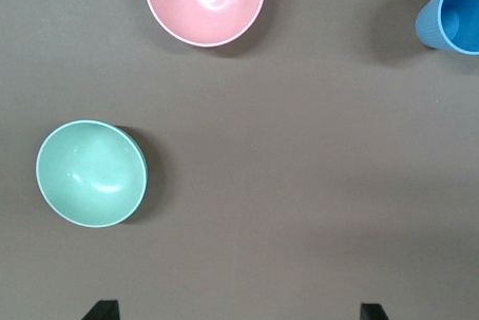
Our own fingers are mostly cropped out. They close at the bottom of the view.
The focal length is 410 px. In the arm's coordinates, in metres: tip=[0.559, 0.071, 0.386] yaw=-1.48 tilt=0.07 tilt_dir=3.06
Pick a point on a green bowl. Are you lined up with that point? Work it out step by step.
Green bowl: pixel (91, 166)
Spot straight below the gripper: (262, 155)
Offset right in the picture ≈ -0.230 m
Offset up in the picture ≈ -0.011 m
Picture right, in the arm's axes = (cos(yaw), sin(yaw)) = (cos(-1.48), sin(-1.48)) = (0.091, -0.996)
Picture up, in the arm's axes = (-sin(yaw), cos(yaw)) = (0.996, 0.091)
Move = offset right * picture right + offset up * picture up = -0.230 * (0.091, -0.996) + (-0.011) * (0.996, 0.091) = (-0.032, 0.228) m
Goal = tip + move = (0.559, 0.071) + (-0.032, 0.228) = (0.527, 0.299) m
Length of the move = sqrt((-0.032)^2 + 0.228^2) = 0.230 m
Lined up (within 0.02 m)? 0.230 >= 0.02, so no
